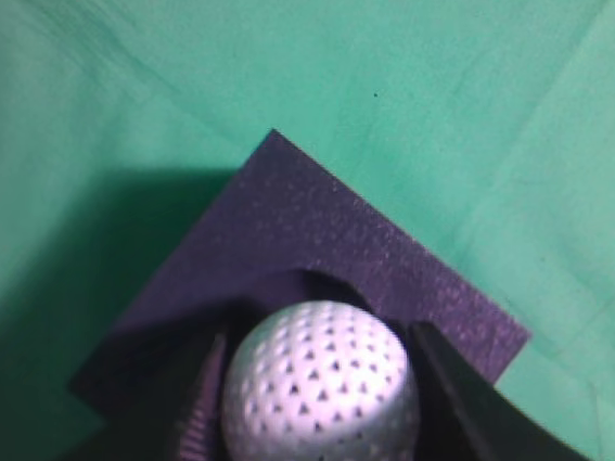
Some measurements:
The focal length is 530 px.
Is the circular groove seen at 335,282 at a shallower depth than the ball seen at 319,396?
no
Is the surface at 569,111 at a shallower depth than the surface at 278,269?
no
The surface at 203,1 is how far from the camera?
Its depth is about 219 millimetres.
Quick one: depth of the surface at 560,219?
Close to 209 millimetres.
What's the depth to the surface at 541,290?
The surface at 541,290 sits about 209 millimetres away.
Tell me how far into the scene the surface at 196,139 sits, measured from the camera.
216 millimetres, roughly.
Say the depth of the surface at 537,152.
It's 211 millimetres away.
